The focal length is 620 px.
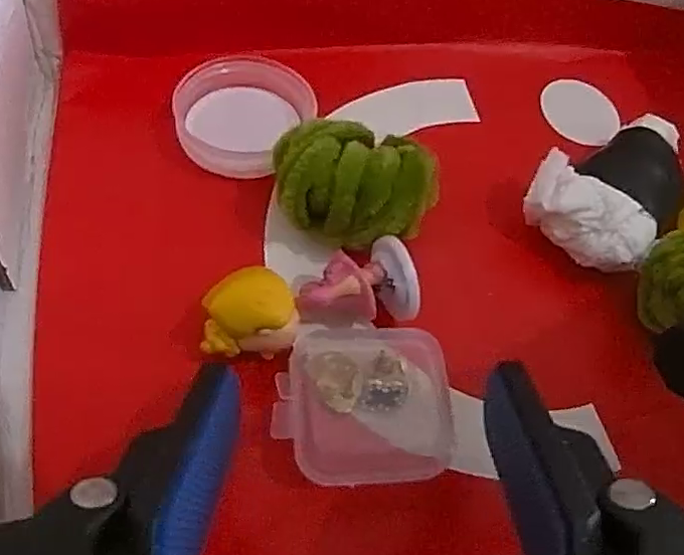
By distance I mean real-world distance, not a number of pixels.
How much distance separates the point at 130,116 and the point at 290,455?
11.0cm

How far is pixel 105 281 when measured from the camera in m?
0.147

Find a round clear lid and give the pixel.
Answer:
(242,117)

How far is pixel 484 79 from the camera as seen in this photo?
20.5 cm

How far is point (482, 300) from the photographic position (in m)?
0.160

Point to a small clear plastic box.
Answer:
[371, 403]

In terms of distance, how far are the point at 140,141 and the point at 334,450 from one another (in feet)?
0.341

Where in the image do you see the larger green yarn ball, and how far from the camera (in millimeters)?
[356, 182], 144 millimeters

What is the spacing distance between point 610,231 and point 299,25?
0.383ft

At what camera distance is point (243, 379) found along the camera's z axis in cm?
13.9

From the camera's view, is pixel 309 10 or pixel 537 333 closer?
pixel 537 333

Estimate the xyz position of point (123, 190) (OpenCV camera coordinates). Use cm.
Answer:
(-6.0, -2.3, 16.1)

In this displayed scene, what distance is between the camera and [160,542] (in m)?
0.076

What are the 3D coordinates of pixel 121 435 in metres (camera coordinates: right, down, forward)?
(-0.049, 0.036, 0.128)

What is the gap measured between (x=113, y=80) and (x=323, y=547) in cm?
14.8

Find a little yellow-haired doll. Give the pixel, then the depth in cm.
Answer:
[250,313], 13.0 cm

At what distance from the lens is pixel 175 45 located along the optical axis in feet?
0.605

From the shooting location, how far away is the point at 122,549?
0.074 metres

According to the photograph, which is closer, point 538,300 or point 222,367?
point 222,367

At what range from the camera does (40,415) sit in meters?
0.127

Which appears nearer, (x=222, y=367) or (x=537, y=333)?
(x=222, y=367)
